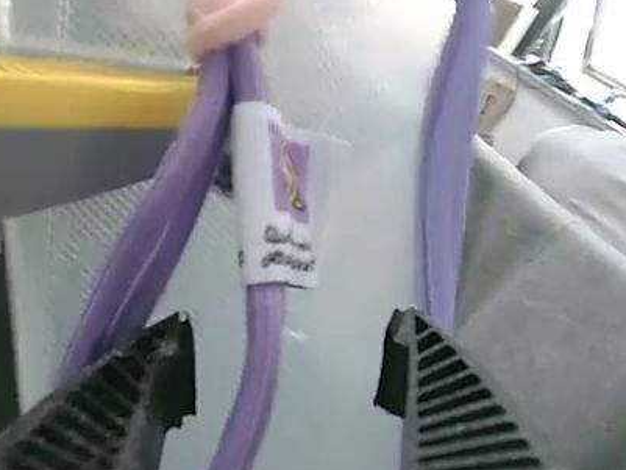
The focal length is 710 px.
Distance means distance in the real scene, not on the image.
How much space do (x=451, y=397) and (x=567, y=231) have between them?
60.1cm

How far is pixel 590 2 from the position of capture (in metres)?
2.734

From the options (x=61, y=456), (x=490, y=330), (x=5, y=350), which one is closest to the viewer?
(x=61, y=456)

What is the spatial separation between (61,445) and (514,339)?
643 mm

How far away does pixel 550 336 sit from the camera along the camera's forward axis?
26.51 inches

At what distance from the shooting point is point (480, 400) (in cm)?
11.2

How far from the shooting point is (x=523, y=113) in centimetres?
272.2

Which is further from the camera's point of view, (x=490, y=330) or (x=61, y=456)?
(x=490, y=330)

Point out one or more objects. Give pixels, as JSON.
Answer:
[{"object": "purple strap", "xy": [264, 348]}, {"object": "white tag", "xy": [283, 216]}]

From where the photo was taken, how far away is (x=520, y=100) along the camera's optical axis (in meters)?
2.738

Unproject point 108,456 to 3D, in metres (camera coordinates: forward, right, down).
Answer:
(0.094, -0.027, 0.030)

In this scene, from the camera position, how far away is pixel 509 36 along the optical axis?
9.465ft

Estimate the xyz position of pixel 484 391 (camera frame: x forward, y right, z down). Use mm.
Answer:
(114, 26, 24)

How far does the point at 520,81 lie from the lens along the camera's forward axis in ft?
9.007

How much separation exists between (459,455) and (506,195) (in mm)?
643

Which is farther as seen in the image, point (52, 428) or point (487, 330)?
point (487, 330)

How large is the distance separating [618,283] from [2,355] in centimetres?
50.8

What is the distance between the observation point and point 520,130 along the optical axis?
2.715 meters
